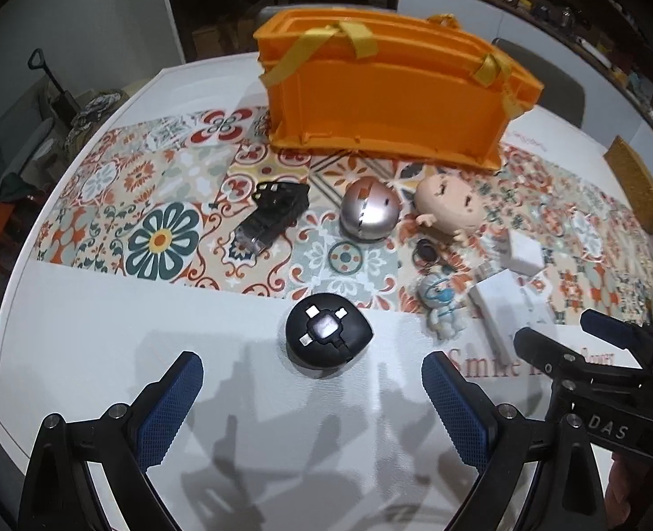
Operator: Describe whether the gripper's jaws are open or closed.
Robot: The gripper's jaws are open, with a wide gap between them.
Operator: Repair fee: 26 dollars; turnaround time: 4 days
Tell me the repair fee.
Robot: 26 dollars
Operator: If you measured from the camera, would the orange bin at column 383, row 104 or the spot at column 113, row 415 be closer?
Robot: the spot at column 113, row 415
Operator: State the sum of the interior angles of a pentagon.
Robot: The interior angles of a pentagon add up to 540 degrees.
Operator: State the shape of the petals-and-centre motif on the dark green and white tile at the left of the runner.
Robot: A flower
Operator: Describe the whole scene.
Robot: A white table with a colourful patterned tile-style runner holds an orange plastic bin with yellow ribbons and several small objects, including a black rounded gadget, a silver egg-shaped item, a small figurine and white boxy items. Two black gripper jaws with blue pads reach in from the bottom of the view. Chairs and a counter are partly visible in the background.
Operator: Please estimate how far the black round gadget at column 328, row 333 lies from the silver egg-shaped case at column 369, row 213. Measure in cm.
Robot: 10.4 centimetres
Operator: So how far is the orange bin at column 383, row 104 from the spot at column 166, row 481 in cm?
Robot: 39.7 centimetres
